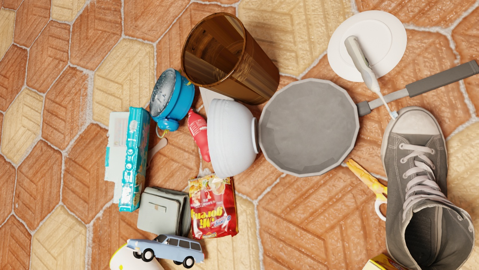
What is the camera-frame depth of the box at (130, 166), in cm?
80.2
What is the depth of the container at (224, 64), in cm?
64.4
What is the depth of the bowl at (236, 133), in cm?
63.7
